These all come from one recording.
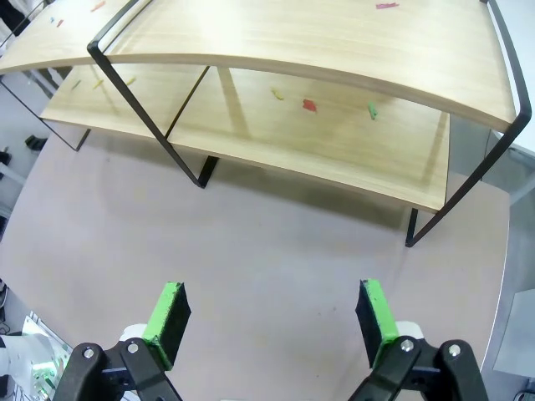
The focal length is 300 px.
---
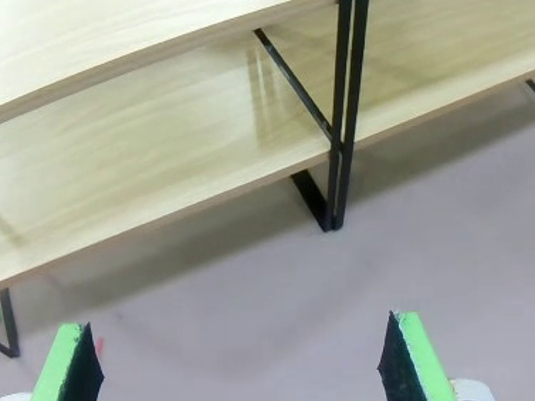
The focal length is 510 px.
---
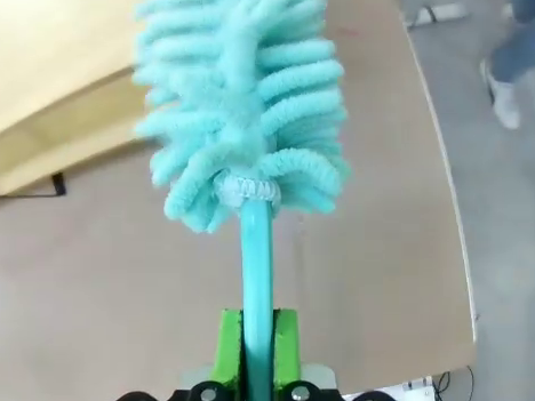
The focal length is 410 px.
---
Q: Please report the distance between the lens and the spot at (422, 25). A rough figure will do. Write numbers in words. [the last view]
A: One thousand three hundred fifty-three millimetres.
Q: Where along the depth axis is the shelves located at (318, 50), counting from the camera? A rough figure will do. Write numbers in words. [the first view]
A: Two hundred eleven millimetres.
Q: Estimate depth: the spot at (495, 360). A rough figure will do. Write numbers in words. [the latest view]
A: One thousand three hundred seventy-six millimetres.
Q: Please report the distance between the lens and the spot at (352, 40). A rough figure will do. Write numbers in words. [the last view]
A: Five hundred sixty-one millimetres.
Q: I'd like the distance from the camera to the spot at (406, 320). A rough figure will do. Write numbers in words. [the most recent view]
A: Five hundred seventy-one millimetres.
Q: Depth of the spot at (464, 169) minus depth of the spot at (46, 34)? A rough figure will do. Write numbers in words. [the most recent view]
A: One thousand ninety-four millimetres.
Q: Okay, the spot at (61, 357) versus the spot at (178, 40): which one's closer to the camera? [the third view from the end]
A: The spot at (178, 40).
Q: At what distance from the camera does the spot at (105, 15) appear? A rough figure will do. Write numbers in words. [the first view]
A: Three hundred fourteen millimetres.
